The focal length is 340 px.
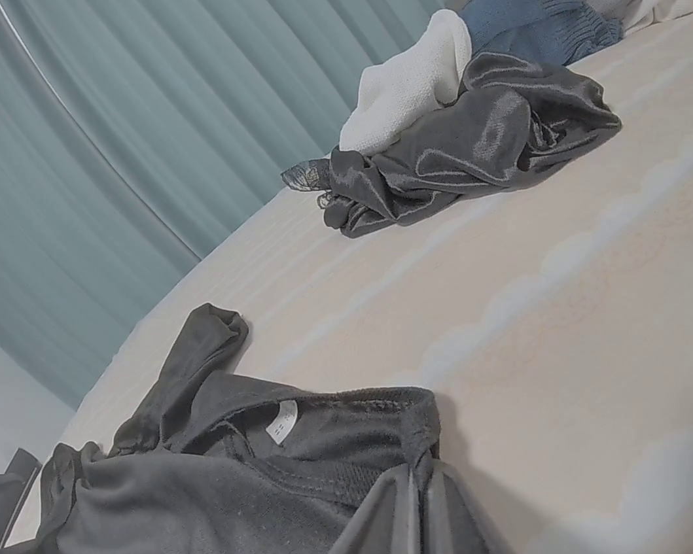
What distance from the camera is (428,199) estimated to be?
0.207 metres

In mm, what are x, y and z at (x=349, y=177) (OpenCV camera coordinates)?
(1, -77, 259)

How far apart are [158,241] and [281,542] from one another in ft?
5.902

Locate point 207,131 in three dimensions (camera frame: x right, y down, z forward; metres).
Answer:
(-0.630, -0.640, 1.428)

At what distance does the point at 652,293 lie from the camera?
0.238ft

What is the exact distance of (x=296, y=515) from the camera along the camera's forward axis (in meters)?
0.099

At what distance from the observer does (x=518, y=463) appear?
2.72 inches

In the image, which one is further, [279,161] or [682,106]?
[279,161]

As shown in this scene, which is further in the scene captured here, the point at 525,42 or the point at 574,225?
the point at 525,42

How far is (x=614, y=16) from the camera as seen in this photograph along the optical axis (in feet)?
0.819

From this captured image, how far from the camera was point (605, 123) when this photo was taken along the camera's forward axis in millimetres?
144

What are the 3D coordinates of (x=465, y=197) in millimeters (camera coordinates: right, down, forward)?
(72, -50, 197)

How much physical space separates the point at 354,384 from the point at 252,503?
0.062 metres

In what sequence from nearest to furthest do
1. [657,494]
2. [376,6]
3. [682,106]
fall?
[657,494] < [682,106] < [376,6]

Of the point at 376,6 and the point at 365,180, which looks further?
the point at 376,6

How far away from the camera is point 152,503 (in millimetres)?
152

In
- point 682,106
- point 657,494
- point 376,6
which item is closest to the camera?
point 657,494

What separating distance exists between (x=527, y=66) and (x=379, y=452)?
0.759 ft

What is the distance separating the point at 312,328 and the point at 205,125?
152.8cm

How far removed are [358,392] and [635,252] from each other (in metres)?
0.108

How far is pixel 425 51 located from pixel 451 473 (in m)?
0.305

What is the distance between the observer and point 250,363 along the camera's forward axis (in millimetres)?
223

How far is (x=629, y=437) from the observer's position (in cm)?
5.4
